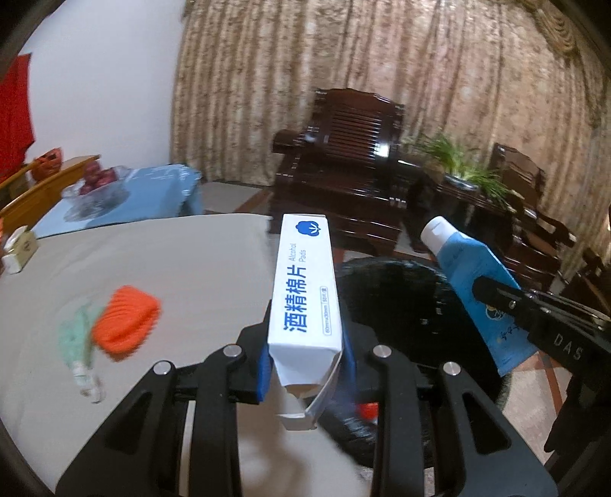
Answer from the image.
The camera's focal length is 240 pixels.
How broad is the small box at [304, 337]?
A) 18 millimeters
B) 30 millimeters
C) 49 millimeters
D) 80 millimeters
B
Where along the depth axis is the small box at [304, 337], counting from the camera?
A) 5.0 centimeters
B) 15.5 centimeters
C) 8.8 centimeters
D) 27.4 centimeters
C
